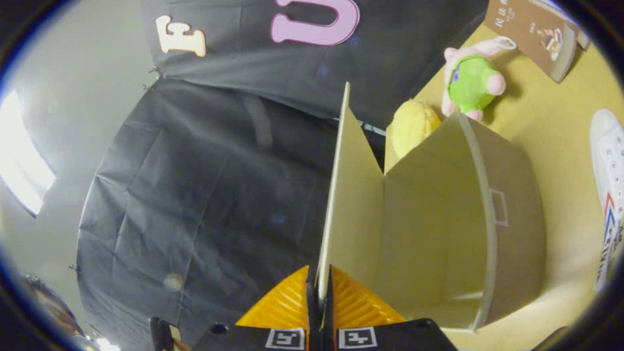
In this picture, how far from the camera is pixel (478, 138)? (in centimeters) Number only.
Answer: 18.5
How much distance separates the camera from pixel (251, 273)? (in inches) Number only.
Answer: 26.9
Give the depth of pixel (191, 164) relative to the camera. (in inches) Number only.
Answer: 31.9
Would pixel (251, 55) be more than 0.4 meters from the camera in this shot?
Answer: Yes
